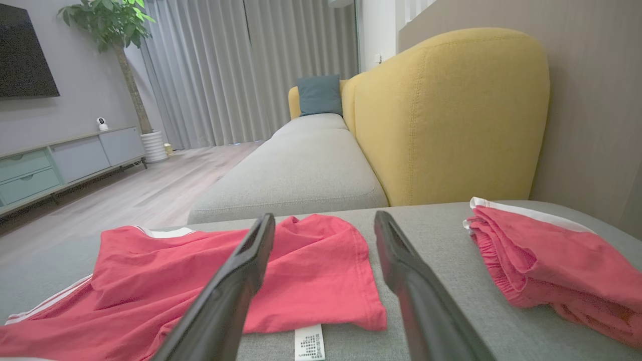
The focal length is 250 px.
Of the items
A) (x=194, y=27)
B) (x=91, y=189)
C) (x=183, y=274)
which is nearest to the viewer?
(x=183, y=274)

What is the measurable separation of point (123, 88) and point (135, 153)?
1.033 m

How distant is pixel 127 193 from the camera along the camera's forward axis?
2042 mm

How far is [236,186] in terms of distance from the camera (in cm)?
72.8

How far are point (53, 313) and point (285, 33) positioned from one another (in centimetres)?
381.6

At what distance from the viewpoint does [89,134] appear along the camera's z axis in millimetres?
2178

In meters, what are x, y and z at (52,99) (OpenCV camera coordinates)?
(-2.527, -0.954, 2.178)

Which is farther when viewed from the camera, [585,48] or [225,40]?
[225,40]

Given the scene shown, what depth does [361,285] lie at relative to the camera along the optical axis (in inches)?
10.41

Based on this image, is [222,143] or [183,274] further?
[222,143]

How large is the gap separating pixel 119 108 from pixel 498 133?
12.783 ft

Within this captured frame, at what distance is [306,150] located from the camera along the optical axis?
1.002 meters

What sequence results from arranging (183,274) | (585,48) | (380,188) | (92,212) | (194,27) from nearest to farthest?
(183,274) → (585,48) → (380,188) → (92,212) → (194,27)

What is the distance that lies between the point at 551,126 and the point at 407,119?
0.988 ft

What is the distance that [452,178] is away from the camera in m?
0.545

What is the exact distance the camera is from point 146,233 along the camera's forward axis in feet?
1.270

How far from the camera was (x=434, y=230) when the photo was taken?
1.183ft

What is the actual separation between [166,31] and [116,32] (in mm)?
713

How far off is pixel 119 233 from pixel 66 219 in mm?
1966

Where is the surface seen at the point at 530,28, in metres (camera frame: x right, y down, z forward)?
(0.476, -0.392, 0.533)

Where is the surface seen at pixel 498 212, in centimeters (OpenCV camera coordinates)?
(21.2, 1.5, 29.1)

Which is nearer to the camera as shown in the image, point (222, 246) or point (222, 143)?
point (222, 246)

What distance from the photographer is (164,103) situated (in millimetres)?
3597
